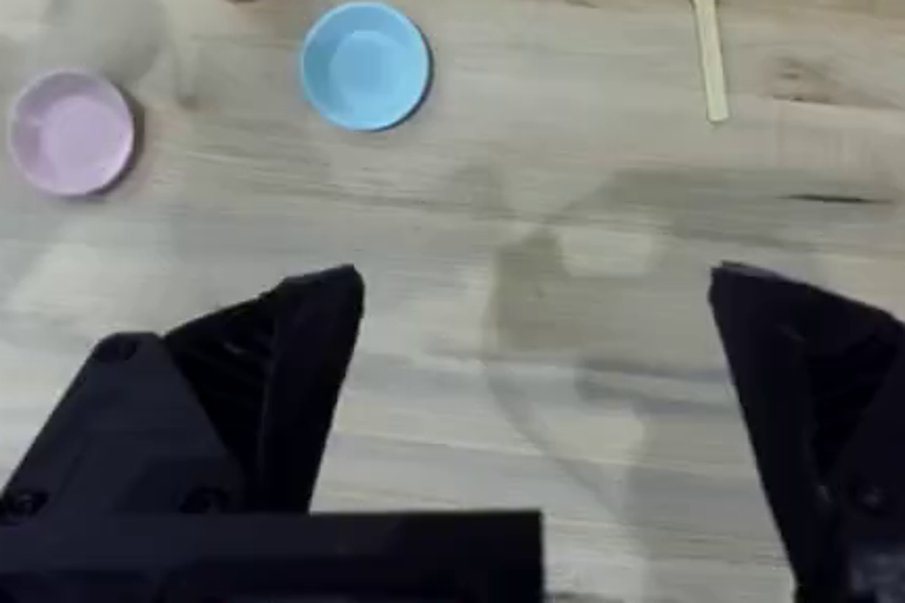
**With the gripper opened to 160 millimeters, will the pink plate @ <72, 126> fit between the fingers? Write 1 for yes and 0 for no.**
1

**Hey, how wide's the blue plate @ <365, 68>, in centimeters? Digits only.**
8.0

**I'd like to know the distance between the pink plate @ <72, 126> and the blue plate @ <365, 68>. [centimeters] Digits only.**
18.7

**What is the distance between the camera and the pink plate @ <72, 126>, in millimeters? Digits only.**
479

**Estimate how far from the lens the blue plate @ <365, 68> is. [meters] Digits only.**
0.477

